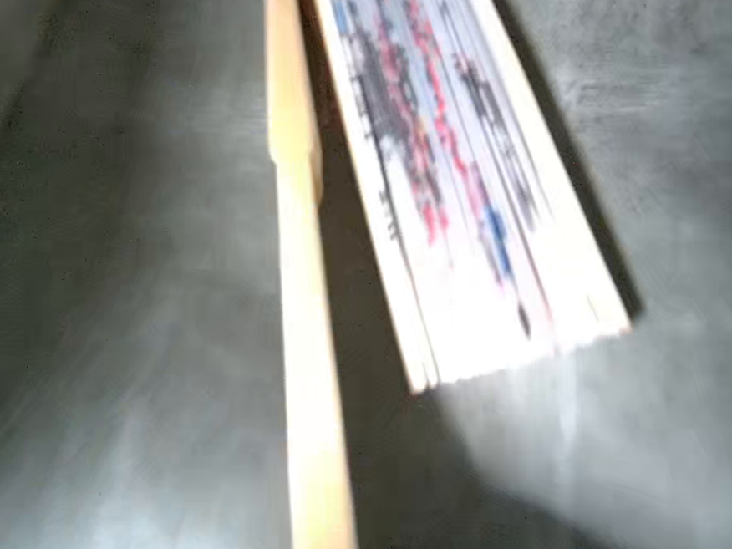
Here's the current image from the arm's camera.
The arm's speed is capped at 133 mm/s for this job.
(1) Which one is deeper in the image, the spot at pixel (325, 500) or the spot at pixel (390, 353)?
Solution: The spot at pixel (390, 353) lies farther out.
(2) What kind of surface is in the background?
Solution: It is a plain, smooth-looking grey surface with some bright glare.
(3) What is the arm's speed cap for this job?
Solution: The arm's speed is capped at 133 mm/s.
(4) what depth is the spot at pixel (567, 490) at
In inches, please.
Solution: 4.3 inches from the camera.
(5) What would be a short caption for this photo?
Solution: Blurry patterned folding fan on grey
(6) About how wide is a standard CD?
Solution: About 12 centimetres across
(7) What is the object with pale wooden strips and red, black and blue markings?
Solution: It looks like a mostly closed folding fan.
